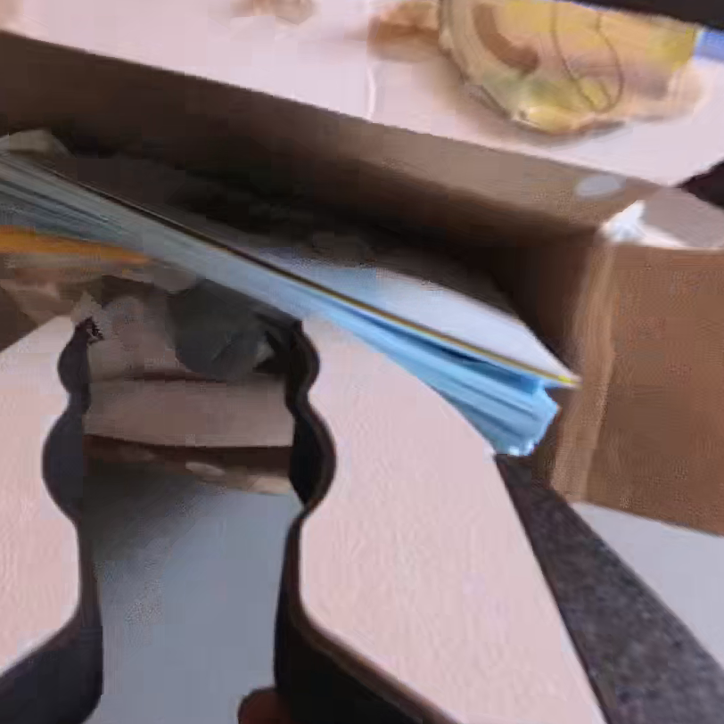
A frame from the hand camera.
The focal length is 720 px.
<question>200 mm: is the point at (19, 365) farther than that from the camera? Return a boolean.</question>
<answer>false</answer>
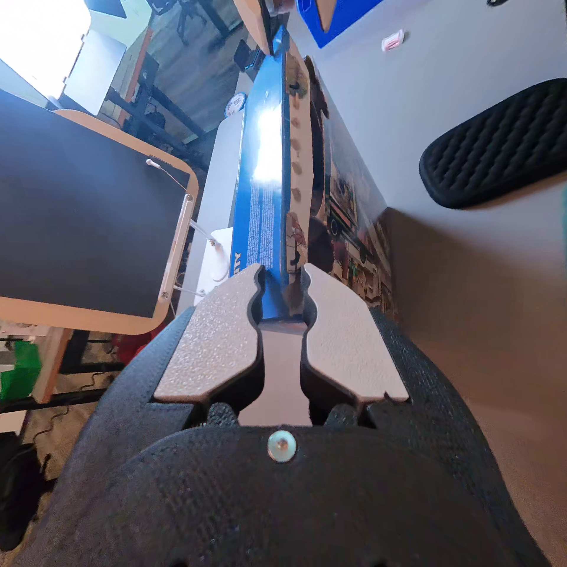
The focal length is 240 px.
<question>24 mm: is the point at (134, 483) farther than that from the camera? Return a boolean.</question>
<answer>true</answer>
